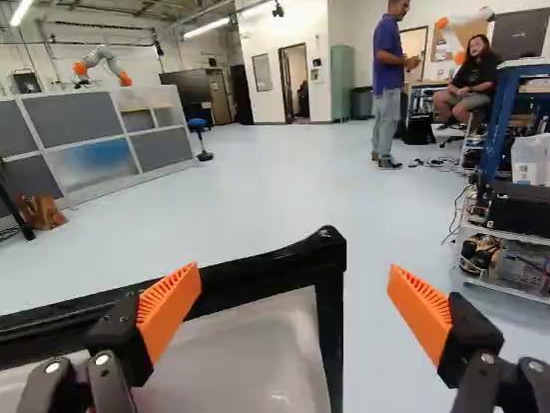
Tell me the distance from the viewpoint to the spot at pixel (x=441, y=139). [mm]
About 3747 millimeters from the camera.
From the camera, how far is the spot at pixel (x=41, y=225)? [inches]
I'd estimate 99.6 inches.
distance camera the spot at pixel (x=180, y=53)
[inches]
Approximately 327.9 inches.
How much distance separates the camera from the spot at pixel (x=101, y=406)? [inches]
About 3.4 inches.
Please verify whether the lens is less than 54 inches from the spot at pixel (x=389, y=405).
Yes.
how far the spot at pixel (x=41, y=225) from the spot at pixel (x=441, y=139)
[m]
Best guess: 5.385 meters.
